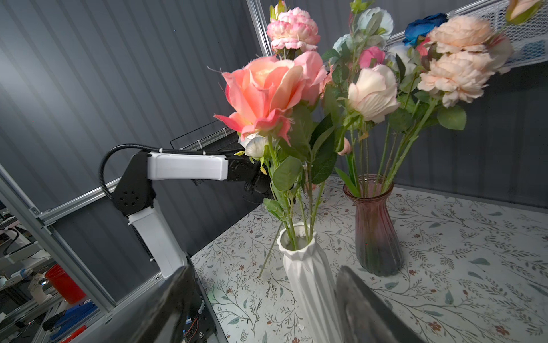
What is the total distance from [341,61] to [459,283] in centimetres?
50.7

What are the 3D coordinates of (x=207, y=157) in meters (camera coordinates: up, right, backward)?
(0.022, -0.140, -0.474)

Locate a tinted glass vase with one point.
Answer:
(374, 226)

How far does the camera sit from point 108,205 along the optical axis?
2.231 feet

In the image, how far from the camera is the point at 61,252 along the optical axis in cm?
60.8

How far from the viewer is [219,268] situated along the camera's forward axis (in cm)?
68.0

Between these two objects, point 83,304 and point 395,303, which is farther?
point 83,304

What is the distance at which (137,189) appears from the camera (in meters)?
0.41

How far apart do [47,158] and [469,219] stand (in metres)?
1.21

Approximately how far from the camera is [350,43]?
1.399ft

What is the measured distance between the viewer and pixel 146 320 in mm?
62

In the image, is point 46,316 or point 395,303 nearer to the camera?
point 395,303

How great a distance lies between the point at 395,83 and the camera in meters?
0.25

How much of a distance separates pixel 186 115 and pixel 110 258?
56.9 cm

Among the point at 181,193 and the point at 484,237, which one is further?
the point at 181,193

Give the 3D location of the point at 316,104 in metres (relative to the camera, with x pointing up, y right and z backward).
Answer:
(0.068, 0.061, -0.221)

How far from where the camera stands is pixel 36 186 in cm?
57.8

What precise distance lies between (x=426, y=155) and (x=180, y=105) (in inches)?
35.56
